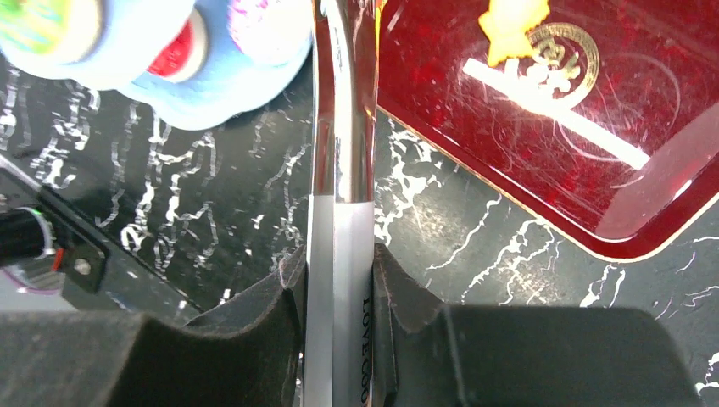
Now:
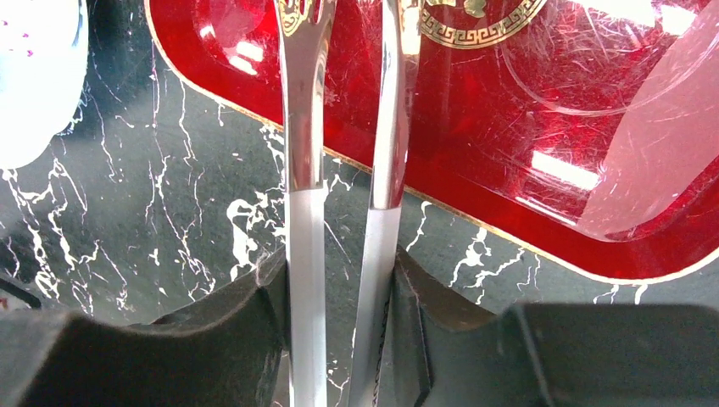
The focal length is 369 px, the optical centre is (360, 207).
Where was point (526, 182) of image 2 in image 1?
[559, 195]
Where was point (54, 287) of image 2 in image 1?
[139, 239]
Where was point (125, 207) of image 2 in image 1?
[251, 177]
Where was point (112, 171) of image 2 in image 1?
[254, 149]
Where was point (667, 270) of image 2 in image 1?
[638, 255]
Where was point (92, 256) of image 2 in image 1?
[196, 215]
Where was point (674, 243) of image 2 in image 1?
[643, 243]
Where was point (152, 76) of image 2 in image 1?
hidden
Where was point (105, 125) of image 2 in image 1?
[267, 116]
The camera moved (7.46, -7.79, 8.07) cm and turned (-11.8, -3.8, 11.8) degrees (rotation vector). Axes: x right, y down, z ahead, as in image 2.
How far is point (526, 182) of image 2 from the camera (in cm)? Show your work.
Match in image 1: (559, 195)
Lens distortion: small
With the camera's turn undone = (559, 195) rotated by (11.8, 3.8, -11.8) degrees = (585, 69)
Disparity in y = 69 - 182 = -113 px
Pixels from centre = 69 - 207 = -138 px
Depth = (focal length * move down - pixels from centre * move ahead) / disparity = (369 * (-7.79) - (-138) * 8.07) / (-113) = (-2874.51 - (-1113.66)) / (-113) = -1760.85 / (-113) = 15.6 cm
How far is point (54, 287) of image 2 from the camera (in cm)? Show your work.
Match in image 1: (139, 239)
Lens distortion: small
With the camera's turn undone = (139, 239) rotated by (11.8, 3.8, -11.8) degrees = (176, 204)
Disparity in x = 176 - 54 = 122 px
Pixels from centre = 176 - 360 = -184 px
Depth = (focal length * move right - pixels from centre * move ahead) / disparity = (369 * 7.46 - (-184) * 8.07) / 122 = (2752.74 - (-1484.88)) / 122 = 4237.62 / 122 = 34.7 cm
